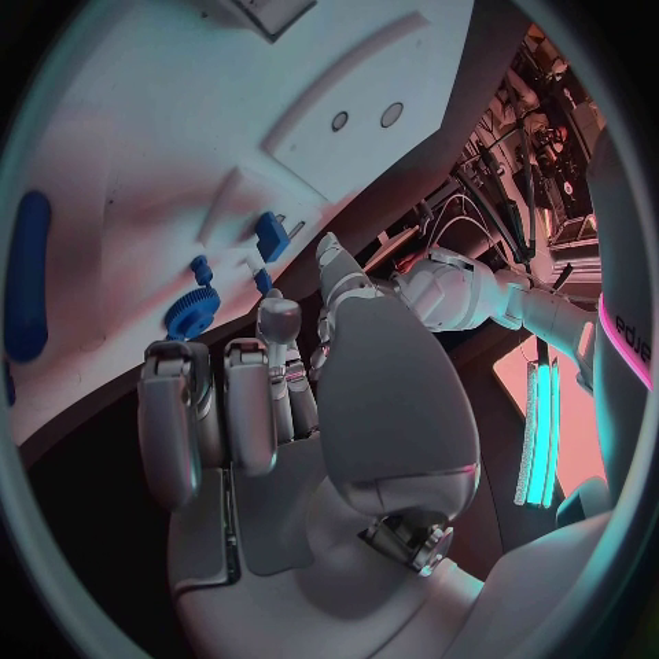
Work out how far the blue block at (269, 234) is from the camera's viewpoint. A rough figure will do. ~122 millimeters
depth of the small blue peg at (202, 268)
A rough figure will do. ~118 millimeters
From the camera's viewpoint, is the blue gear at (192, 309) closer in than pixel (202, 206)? no
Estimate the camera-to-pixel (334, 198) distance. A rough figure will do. ~167 millimeters
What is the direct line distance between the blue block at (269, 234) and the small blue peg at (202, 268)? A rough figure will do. ~55 millimeters
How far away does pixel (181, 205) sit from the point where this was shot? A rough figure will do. ~73 millimeters
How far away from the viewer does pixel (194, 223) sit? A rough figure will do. ~90 millimeters
